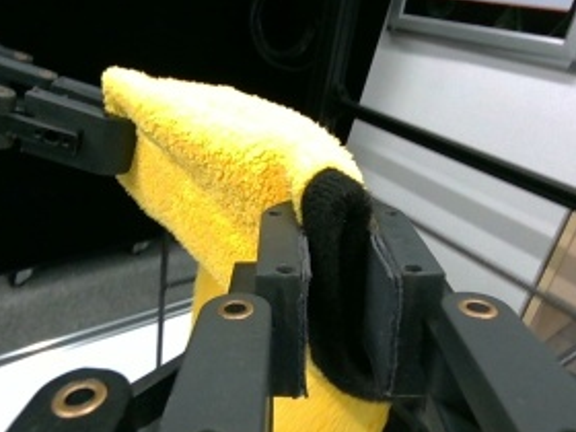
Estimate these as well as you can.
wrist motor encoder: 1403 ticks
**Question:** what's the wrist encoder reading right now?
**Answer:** 1403 ticks

**Question:** Looking at this photo, would you say point (219,19) is nearer to the camera than the spot at pixel (214,157)? (Y/N)
**Answer:** N

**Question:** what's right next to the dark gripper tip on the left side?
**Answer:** the corner of the fuzzy yellow fabric is right next to it.

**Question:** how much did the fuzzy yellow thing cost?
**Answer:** i can't tell its price from a photo.

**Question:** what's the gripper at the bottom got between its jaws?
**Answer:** it's pinching a soft black piece of fabric that's joined to something fuzzy and yellow.

**Question:** What depth would a depth sensor at the camera report for point (1,120)? Report lengths in meters. Roughly is fine.
**Answer:** 0.16m

